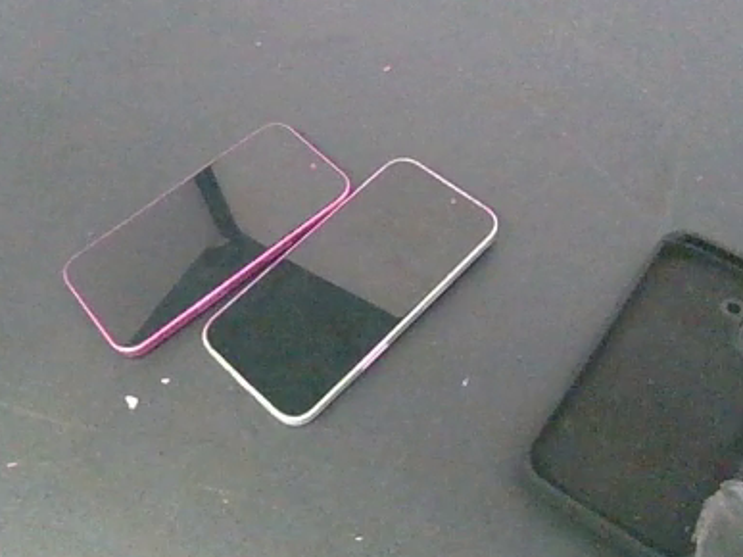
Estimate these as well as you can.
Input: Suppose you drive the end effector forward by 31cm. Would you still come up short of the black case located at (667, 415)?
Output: no
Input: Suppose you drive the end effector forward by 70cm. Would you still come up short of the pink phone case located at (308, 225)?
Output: no
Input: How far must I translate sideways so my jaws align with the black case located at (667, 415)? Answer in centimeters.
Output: right: 13.8
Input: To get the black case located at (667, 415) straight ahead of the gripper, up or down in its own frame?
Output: down
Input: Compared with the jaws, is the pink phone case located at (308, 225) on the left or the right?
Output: left
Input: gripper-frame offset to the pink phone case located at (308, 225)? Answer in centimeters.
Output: left: 1.6, down: 7.8 and forward: 28.3
